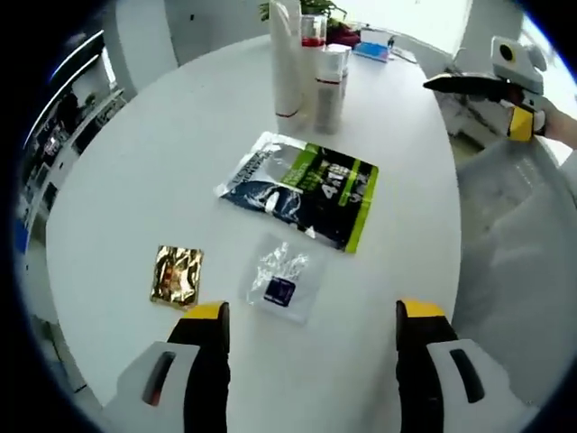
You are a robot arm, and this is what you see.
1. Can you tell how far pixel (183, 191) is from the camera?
About 19.6 centimeters
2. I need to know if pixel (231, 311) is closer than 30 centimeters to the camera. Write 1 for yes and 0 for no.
1
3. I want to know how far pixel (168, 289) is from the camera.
About 14.4 centimeters
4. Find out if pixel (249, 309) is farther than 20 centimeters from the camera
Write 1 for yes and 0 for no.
0
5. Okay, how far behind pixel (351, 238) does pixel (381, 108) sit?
About 12.1 centimeters
